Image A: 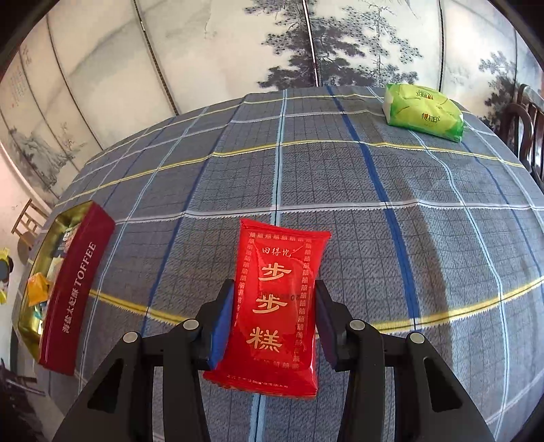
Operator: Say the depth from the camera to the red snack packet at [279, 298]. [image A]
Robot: 110 mm
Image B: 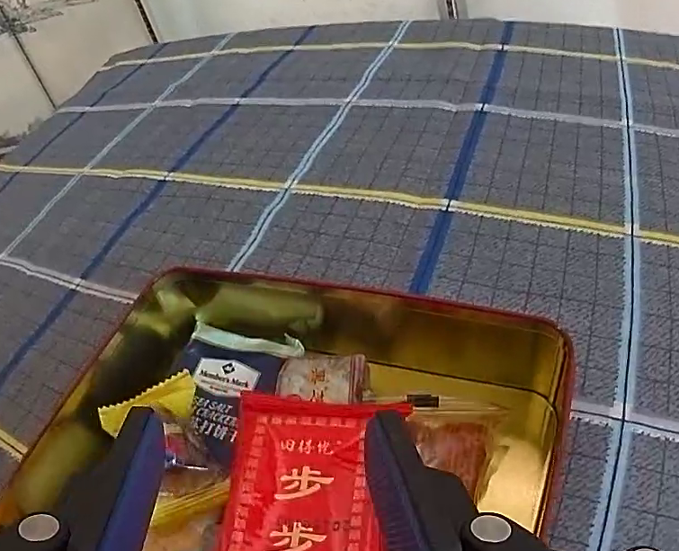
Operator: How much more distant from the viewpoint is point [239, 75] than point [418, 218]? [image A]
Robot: 360 mm
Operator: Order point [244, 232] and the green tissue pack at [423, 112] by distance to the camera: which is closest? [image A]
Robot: point [244, 232]
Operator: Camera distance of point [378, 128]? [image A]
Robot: 255 mm
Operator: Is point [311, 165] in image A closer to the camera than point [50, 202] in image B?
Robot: yes
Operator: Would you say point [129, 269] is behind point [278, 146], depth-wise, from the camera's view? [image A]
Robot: no
